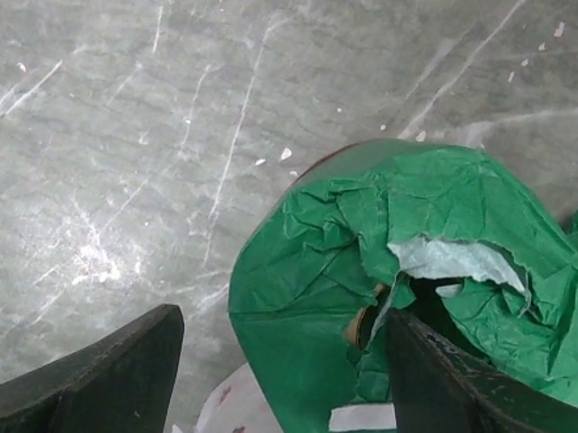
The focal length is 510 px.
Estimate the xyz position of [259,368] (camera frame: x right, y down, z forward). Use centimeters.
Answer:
(-0.9, 4.6, 15.3)

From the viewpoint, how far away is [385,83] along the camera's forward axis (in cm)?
24.9

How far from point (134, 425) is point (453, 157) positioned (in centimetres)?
10.5

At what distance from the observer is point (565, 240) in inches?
5.43

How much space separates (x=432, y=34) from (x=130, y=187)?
0.162m

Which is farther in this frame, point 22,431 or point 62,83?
point 62,83

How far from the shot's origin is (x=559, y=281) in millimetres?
129

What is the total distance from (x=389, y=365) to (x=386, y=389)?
0.040ft

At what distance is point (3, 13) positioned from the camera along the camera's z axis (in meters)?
0.235

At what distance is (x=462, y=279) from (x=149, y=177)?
17.0 cm

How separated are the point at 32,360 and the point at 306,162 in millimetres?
178

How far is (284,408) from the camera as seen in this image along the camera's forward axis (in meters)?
0.155

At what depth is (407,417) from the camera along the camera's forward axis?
0.115 meters

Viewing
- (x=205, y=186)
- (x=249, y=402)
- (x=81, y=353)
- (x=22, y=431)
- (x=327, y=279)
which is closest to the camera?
(x=22, y=431)

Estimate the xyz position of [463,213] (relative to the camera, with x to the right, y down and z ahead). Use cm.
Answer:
(4.4, -0.1, 12.9)

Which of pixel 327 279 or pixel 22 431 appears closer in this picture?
pixel 22 431

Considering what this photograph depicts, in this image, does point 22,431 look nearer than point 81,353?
Yes

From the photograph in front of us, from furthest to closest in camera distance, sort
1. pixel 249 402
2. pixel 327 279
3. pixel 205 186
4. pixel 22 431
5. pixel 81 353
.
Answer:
pixel 205 186
pixel 249 402
pixel 327 279
pixel 81 353
pixel 22 431

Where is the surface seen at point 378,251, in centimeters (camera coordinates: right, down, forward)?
(2.1, 0.8, 12.0)

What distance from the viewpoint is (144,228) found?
0.844ft

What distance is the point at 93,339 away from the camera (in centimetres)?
26.7

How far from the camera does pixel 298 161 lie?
0.254m

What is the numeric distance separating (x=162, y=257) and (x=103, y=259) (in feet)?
0.096
